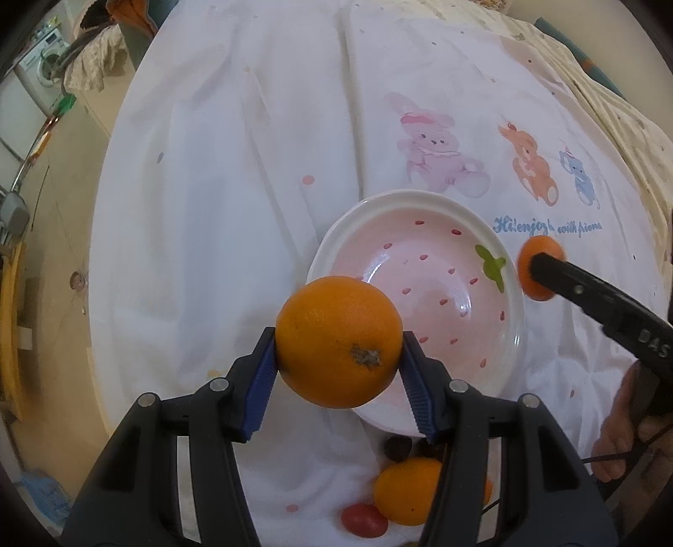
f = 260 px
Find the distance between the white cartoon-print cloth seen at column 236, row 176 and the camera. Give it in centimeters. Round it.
20 cm
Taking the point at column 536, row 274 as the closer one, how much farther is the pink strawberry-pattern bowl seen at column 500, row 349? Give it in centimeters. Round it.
7 cm
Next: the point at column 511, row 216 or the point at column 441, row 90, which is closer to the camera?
the point at column 511, row 216
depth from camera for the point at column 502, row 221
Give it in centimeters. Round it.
24 cm
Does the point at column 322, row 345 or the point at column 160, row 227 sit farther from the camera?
the point at column 160, row 227
